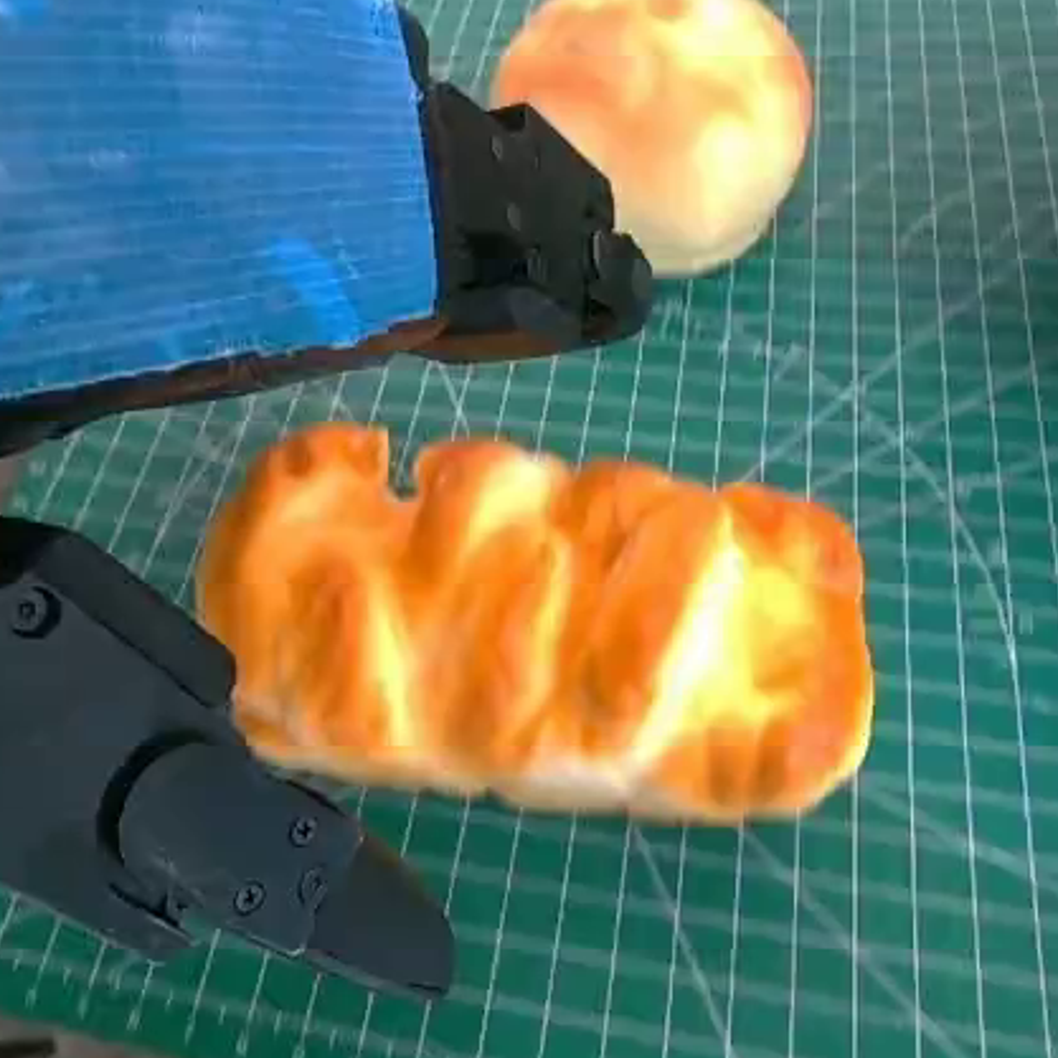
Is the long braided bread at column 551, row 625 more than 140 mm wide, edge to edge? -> No
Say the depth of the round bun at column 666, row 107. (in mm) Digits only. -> 216
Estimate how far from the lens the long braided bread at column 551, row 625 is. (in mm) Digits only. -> 153
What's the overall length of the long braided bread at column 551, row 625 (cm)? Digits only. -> 10.7
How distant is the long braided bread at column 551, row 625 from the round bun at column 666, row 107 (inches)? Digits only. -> 5.0
